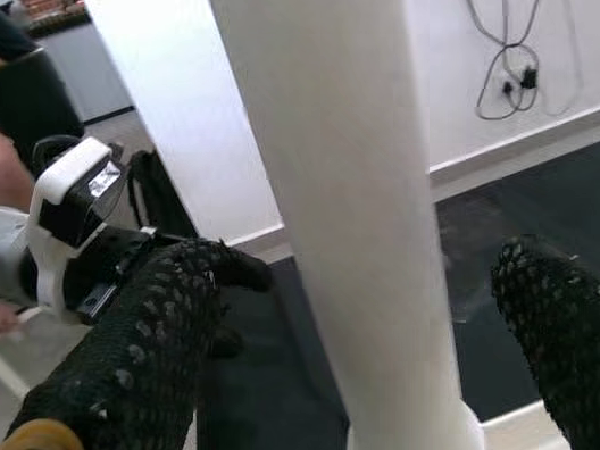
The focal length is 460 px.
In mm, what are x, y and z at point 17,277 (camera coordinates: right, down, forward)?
(-173, 33, 289)

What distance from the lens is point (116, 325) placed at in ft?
0.229

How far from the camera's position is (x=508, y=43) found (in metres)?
1.392

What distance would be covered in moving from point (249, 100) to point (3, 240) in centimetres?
26.3

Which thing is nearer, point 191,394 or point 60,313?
point 191,394

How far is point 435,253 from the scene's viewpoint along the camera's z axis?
0.114 m

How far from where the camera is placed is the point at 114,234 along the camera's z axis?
0.958ft

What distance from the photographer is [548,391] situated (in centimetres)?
7.6

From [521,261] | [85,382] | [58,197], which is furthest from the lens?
[58,197]

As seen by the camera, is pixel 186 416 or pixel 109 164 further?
pixel 109 164

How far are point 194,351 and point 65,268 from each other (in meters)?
0.220

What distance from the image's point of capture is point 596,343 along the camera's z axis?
0.219 feet

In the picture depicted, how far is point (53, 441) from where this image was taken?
5.5 cm

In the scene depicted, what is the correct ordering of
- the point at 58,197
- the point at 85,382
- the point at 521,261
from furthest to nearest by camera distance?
the point at 58,197 → the point at 521,261 → the point at 85,382

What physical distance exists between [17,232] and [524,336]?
30.6 cm

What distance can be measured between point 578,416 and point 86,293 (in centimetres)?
26.0

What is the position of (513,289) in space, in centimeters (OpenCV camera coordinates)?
(4.2, 1.3, 8.8)

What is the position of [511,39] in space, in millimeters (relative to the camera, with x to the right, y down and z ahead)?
(652, -572, 1388)

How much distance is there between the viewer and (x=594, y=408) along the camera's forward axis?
6.5cm

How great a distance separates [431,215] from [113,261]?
0.218 meters

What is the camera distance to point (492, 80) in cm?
144.8

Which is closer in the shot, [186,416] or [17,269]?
[186,416]
